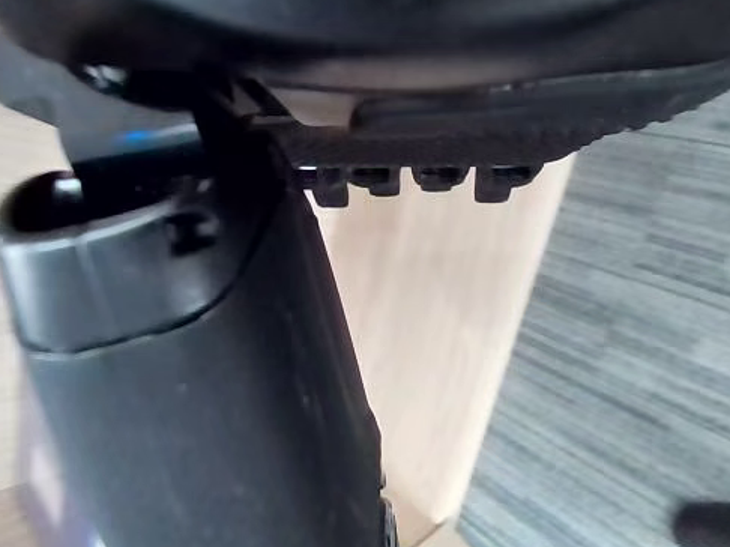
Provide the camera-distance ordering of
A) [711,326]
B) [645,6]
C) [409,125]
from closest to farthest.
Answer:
[645,6] < [409,125] < [711,326]

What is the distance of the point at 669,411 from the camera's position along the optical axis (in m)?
0.555

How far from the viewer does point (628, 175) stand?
57.9 centimetres

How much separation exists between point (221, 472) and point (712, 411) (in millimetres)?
650

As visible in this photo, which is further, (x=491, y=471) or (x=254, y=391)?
(x=491, y=471)

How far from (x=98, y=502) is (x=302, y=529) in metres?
0.029

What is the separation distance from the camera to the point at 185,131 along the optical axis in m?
0.050

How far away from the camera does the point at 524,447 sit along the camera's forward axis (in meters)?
0.673

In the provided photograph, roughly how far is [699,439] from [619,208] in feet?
0.983

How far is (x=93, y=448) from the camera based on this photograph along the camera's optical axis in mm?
61

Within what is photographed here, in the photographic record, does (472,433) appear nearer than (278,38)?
No

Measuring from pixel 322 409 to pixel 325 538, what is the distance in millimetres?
19

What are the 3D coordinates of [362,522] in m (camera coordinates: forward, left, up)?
(0.073, 0.000, -0.040)

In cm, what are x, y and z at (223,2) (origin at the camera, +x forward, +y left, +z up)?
(4.2, 1.3, 2.4)

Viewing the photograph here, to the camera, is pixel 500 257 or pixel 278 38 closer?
pixel 278 38

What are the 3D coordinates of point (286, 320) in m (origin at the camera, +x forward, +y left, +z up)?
(0.062, 0.011, -0.007)

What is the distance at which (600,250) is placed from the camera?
1.979ft

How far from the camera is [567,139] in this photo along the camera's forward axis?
2.77 inches

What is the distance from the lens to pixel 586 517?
0.619m

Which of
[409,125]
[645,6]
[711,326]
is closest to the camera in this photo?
[645,6]

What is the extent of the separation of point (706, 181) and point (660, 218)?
6.2cm

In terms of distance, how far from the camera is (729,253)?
0.515 metres

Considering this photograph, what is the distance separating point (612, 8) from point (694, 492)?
0.689 meters
